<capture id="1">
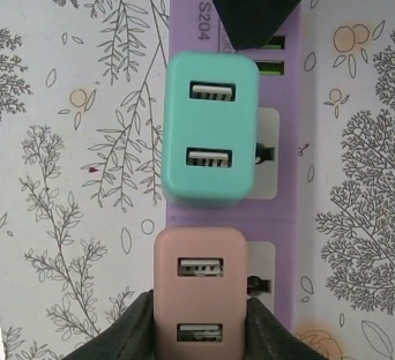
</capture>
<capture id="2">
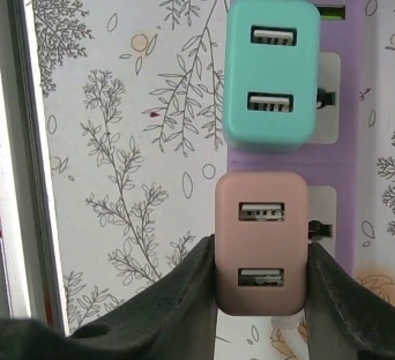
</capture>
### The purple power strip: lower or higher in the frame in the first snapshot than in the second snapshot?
lower

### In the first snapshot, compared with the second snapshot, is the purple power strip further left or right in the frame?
left

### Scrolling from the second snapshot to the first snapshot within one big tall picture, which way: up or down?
up

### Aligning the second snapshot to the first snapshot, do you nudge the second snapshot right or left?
left

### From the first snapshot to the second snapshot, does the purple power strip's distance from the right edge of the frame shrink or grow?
shrink

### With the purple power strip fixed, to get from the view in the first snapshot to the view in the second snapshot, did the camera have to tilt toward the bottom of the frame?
yes

